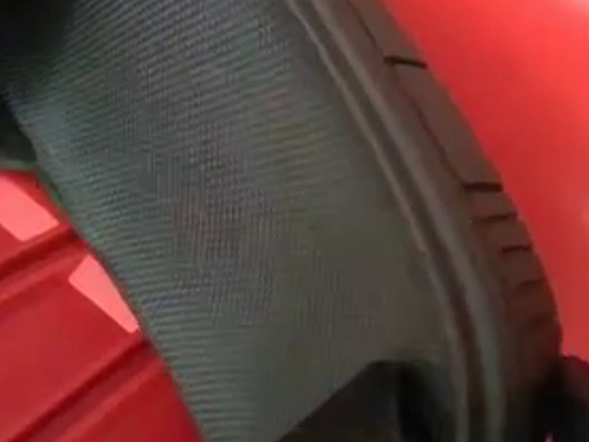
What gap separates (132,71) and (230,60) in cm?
2.5

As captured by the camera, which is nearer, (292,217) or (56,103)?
(292,217)

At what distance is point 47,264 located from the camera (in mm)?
166

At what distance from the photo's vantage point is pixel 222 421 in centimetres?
14.4

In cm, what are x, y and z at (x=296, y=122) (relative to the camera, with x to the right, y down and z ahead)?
(0.1, -1.6, 11.4)

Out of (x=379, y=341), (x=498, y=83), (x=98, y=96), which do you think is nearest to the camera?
(x=379, y=341)

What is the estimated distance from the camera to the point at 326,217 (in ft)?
0.379

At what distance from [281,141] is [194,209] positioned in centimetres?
2.6

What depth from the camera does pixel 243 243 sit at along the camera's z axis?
5.08 inches

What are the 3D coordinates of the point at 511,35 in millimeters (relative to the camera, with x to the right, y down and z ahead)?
(51, -44, 159)

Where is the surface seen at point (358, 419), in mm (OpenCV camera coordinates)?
(8, 24, 80)

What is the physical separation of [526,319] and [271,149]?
0.052 metres

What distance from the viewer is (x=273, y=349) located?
130 mm

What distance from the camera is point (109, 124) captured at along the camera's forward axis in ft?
0.471

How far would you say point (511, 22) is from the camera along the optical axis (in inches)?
6.22

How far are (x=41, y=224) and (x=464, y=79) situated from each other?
0.105 m

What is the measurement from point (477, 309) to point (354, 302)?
32 millimetres

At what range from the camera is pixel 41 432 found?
5.46 inches

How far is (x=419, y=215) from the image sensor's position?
89mm

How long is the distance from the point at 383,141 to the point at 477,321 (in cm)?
2.7

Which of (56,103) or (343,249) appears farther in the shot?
(56,103)

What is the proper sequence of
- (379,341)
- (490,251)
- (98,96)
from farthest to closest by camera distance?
(98,96) → (379,341) → (490,251)

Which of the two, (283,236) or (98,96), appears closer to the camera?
(283,236)
